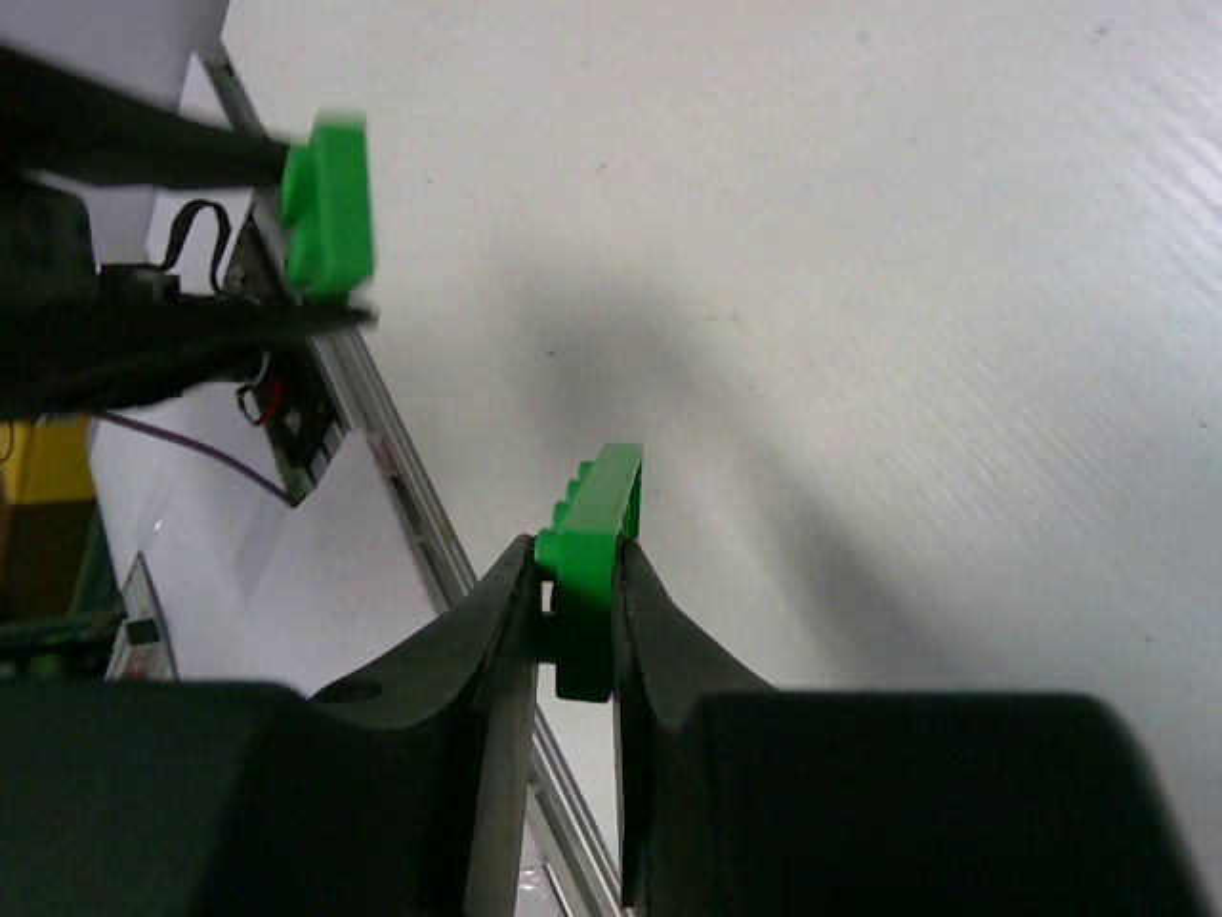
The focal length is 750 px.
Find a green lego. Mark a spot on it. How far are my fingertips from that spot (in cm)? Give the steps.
Where the fingertips would meet: at (579, 553), depth ≈ 14.9 cm
Green lego: at (325, 190), depth ≈ 15.0 cm
Ahead = object depth - fingertip depth = 15.0 - 14.9 = 0.1 cm
Right of the fingertips ≈ -5.2 cm
Down from the fingertips ≈ -7.3 cm
Straight-line distance = √(ahead² + right² + down²) = √(0.1² + (-5.2)² + (-7.3)²) = 9.0 cm
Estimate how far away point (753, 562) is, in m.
0.284
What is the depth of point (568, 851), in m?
0.370
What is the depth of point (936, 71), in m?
0.228
